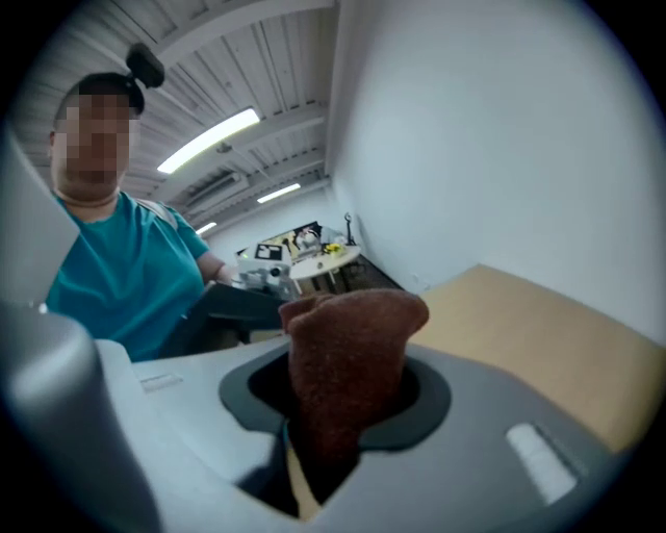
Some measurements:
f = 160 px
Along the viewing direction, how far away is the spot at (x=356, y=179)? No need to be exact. 7 ft
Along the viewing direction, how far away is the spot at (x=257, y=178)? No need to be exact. 11 ft
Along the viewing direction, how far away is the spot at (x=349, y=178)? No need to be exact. 8 ft
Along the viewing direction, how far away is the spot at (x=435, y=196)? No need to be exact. 3 ft
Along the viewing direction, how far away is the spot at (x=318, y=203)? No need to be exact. 14 ft
